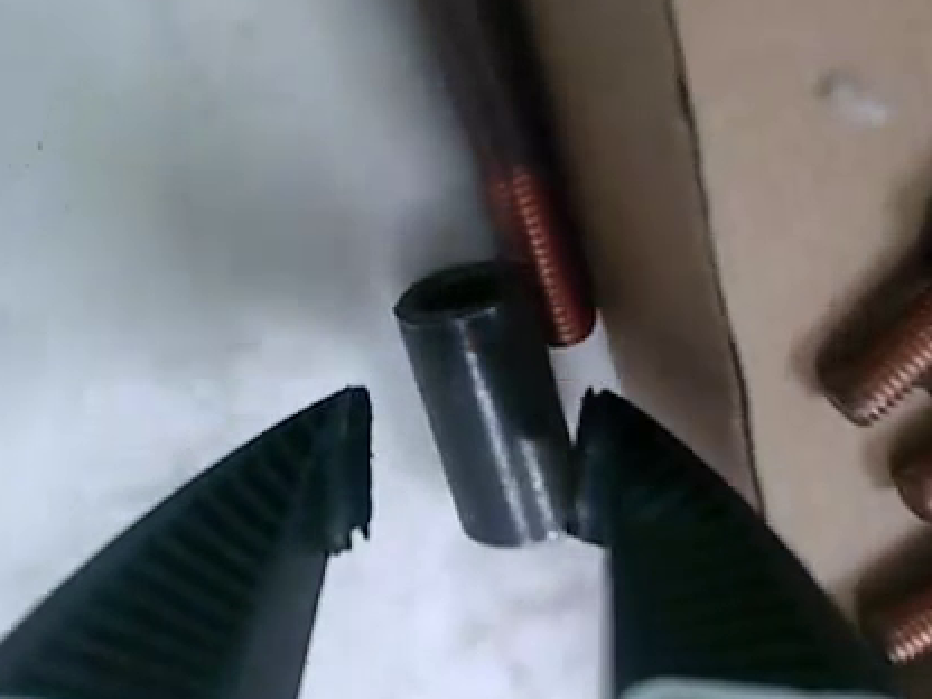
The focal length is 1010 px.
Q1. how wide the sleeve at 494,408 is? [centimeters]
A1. 1.7 cm

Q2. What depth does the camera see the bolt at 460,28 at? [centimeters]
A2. 12.1 cm

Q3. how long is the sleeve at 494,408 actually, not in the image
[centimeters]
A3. 3.8 cm

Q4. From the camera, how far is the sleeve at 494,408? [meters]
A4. 0.127 m

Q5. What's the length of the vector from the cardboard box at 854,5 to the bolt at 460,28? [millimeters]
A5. 59 mm

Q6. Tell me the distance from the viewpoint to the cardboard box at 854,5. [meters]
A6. 0.141 m

